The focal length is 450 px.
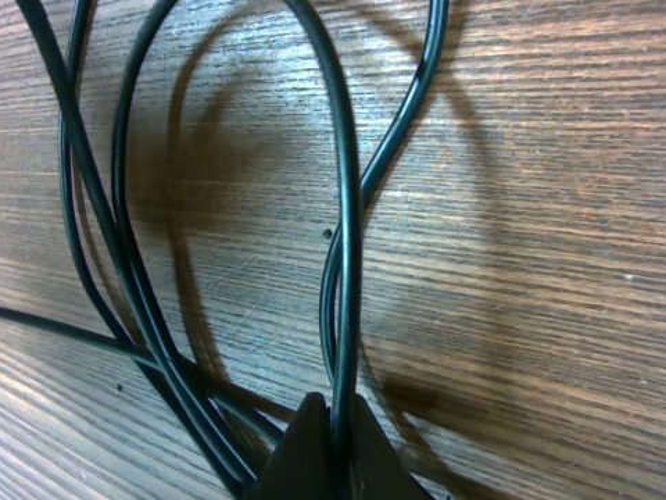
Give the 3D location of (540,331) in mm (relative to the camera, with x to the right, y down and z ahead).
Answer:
(40, 15, 85)

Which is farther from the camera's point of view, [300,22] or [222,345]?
[222,345]

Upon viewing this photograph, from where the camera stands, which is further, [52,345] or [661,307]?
[52,345]

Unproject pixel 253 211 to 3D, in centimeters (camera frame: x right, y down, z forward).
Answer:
(-2.0, -1.0, 11.4)

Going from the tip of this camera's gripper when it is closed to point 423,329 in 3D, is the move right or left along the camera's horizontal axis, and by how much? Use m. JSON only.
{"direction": "right", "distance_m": 0.019}

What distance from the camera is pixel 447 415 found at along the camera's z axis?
0.097 meters

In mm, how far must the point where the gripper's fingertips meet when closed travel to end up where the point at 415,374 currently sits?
20

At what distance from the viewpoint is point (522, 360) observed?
88mm

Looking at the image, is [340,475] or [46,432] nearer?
[340,475]

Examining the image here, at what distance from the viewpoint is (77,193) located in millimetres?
149

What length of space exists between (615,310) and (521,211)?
24 mm

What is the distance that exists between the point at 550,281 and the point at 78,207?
14.4 centimetres

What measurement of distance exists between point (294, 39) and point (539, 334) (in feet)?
0.267

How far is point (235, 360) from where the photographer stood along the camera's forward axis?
0.126 m

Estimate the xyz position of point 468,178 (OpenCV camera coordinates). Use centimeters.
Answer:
(2.6, -1.4, 8.7)

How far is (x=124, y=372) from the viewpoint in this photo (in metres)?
0.152

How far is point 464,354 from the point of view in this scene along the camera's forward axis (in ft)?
0.305

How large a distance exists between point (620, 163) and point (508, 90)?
0.023m

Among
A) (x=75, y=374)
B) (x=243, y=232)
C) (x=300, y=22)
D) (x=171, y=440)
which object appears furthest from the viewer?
(x=75, y=374)

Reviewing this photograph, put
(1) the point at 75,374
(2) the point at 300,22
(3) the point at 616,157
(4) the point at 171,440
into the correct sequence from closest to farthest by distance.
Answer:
(3) the point at 616,157 → (2) the point at 300,22 → (4) the point at 171,440 → (1) the point at 75,374

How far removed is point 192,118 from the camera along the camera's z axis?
0.394ft

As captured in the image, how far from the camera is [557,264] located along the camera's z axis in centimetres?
8.2

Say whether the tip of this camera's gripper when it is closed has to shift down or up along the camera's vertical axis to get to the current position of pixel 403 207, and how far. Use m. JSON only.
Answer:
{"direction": "up", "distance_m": 0.044}

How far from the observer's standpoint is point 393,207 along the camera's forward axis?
0.315 feet

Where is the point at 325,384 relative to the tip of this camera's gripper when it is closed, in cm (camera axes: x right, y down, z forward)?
(-0.3, -0.1, 1.7)

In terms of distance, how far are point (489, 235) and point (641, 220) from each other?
0.025 meters
